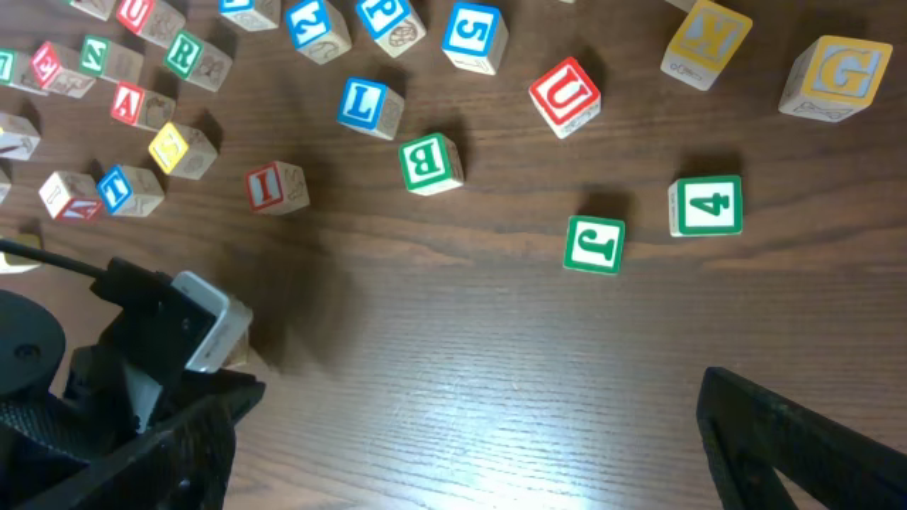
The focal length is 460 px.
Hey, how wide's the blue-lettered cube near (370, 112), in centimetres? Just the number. 4
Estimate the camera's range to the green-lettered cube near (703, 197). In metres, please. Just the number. 0.24
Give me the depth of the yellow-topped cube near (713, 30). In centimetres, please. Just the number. 24
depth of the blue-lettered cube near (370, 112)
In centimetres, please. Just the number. 30
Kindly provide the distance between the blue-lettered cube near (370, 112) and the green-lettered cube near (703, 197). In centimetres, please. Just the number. 20
